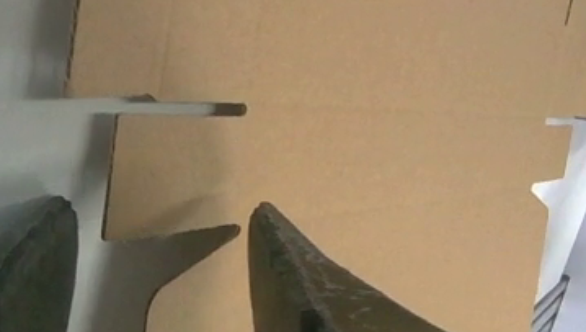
Q: So how far away from us is the surface at <61, 90> in this picture (inches)?
A: 5.2 in
Q: Please tell me whether the surface at <59, 82> or the surface at <441, 115> is farther from the camera.
A: The surface at <441, 115>
Q: How far from the camera would you say the surface at <532, 59> is (inches)?
A: 11.9 in
Q: Where along the depth axis is the surface at <426, 67>, counting from the camera (inches)?
A: 9.3 in
Q: How far is the surface at <444, 126> from me, looking through this camera (inches)?
A: 10.2 in
Q: Estimate how far from the lens the surface at <346, 259> is. (in inches)
A: 9.2 in
